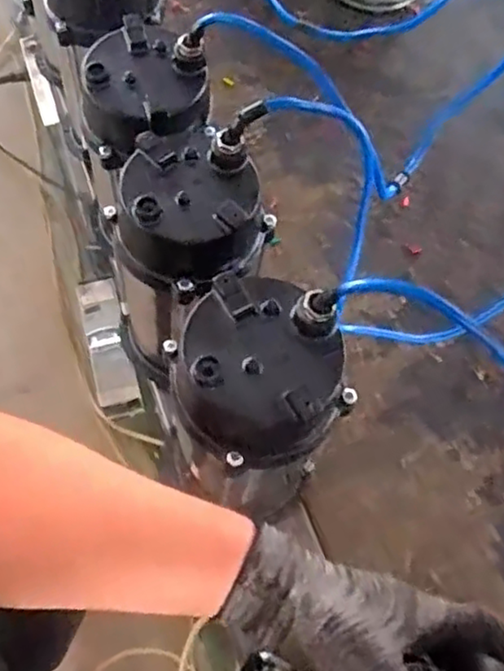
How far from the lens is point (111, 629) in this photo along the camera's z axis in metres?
1.264

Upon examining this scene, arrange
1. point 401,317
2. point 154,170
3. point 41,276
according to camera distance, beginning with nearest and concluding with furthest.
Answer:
point 154,170 < point 401,317 < point 41,276

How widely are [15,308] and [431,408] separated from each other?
156.3 centimetres

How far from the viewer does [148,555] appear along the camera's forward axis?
370 mm

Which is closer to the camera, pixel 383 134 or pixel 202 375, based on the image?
pixel 202 375

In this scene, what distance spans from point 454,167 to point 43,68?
563 mm

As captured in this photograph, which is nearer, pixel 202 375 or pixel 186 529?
pixel 186 529

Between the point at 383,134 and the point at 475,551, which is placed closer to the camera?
the point at 475,551

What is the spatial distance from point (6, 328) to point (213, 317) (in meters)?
1.694

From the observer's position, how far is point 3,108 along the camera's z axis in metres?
2.017

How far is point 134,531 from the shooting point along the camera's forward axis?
0.367m

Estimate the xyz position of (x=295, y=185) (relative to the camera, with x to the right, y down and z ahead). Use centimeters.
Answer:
(5.3, -19.3, 80.7)

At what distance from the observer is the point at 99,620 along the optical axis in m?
1.282

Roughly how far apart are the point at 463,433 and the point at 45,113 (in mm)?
926

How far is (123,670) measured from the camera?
4.091 ft

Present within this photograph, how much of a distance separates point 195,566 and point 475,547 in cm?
37.9

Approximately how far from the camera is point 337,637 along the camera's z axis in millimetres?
364

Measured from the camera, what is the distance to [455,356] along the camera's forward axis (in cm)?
74.4

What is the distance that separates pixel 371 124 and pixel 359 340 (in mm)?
307

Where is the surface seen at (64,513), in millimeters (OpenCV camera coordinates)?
(-99, 92, 347)

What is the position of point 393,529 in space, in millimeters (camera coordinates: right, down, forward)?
(129, 176, 648)

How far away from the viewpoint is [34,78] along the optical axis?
1.086 meters

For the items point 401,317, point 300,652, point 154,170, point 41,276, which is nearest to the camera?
point 300,652
